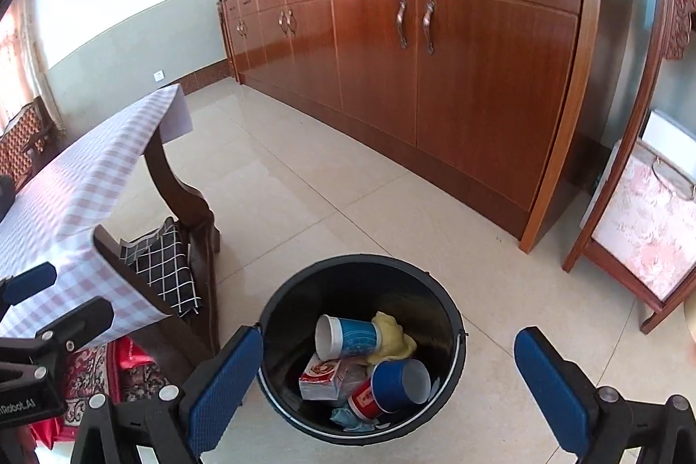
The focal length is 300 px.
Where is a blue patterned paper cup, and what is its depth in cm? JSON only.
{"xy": [337, 337], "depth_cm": 39.6}
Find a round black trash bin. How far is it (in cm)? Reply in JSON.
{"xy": [353, 287], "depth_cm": 43.7}
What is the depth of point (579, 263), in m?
0.680
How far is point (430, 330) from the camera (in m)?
0.423
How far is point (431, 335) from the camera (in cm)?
43.1
